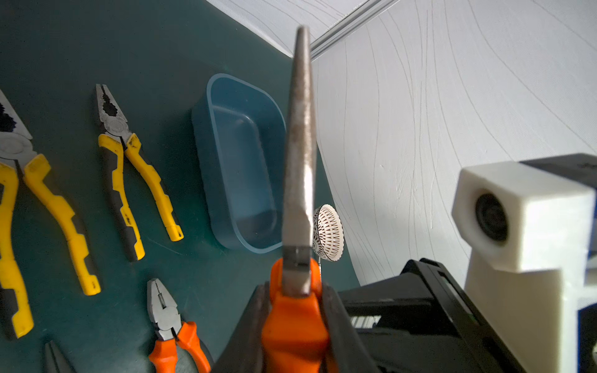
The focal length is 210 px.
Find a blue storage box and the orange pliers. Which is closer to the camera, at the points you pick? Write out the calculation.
Blue storage box: pixel (239, 126), depth ≈ 38.1 cm
Orange pliers: pixel (175, 332), depth ≈ 21.4 cm
Comparison: 21.4 < 38.1
Answer: orange pliers
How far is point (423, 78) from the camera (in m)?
0.528
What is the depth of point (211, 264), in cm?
27.9
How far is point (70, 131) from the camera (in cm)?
20.1
